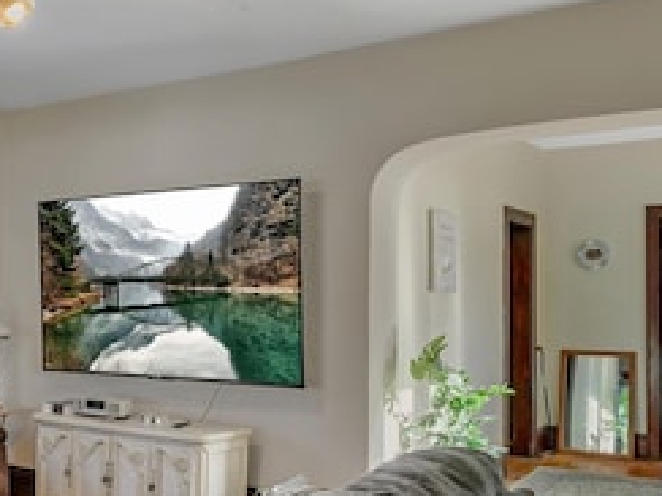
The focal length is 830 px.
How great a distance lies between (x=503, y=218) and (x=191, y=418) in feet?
9.93

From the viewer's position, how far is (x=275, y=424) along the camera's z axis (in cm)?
432

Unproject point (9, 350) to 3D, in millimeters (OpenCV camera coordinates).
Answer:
(-2142, 686, 5242)

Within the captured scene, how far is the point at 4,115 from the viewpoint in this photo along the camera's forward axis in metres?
5.32

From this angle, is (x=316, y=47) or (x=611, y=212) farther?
(x=611, y=212)

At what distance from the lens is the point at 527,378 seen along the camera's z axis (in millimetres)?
6721

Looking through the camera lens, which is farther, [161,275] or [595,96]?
[161,275]

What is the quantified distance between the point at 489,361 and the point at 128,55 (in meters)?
3.48

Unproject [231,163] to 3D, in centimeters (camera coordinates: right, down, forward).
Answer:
(-55, -45, 450)

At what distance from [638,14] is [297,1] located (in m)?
1.37

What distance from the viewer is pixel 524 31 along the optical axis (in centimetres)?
379

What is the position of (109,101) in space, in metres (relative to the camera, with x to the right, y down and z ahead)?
(-1.34, -0.87, 4.93)

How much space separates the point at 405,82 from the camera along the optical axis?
4062mm

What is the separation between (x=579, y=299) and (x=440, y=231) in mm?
2360

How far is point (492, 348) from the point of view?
628 centimetres

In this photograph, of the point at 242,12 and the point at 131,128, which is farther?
the point at 131,128

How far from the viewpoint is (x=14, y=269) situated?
523 cm

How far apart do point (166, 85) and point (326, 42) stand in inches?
44.2

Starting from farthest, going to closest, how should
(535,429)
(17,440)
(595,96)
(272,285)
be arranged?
(535,429), (17,440), (272,285), (595,96)

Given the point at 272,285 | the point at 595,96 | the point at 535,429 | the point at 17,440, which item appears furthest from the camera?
the point at 535,429

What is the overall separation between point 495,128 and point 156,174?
1950 millimetres

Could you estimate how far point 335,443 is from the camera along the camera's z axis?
416 cm

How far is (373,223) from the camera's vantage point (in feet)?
13.5
